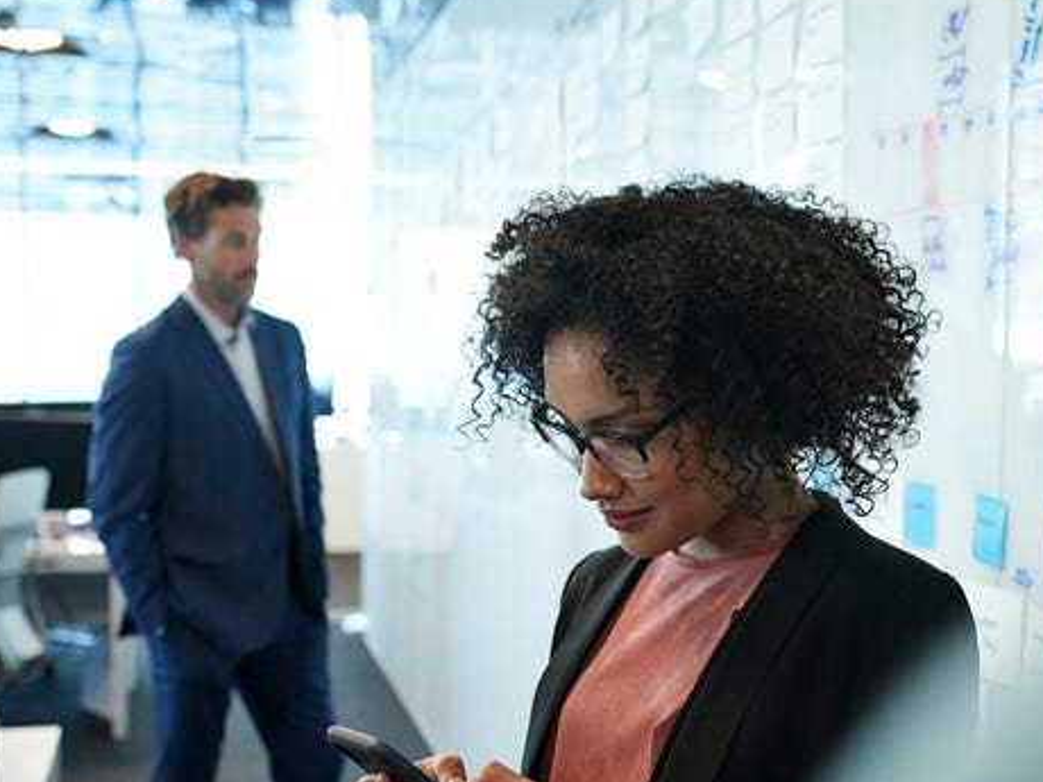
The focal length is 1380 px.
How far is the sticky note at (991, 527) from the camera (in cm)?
147.9
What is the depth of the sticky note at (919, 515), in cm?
164.7
